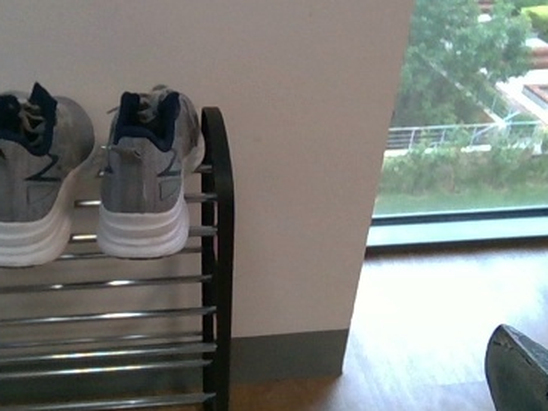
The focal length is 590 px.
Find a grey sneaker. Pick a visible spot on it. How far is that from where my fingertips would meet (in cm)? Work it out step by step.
Where the fingertips would meet: pixel (240, 340), depth ≈ 10.0 cm
Grey sneaker: pixel (37, 141), depth ≈ 51.5 cm
Ahead = object depth - fingertip depth = 51.5 - 10.0 = 41.5 cm
Right of the fingertips ≈ -14.5 cm
Down from the fingertips ≈ -8.1 cm
Straight-line distance = √(ahead² + right² + down²) = √(41.5² + (-14.5)² + (-8.1)²) = 44.7 cm
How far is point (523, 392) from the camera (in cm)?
8.8
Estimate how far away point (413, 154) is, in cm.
125.8
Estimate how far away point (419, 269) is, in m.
1.32
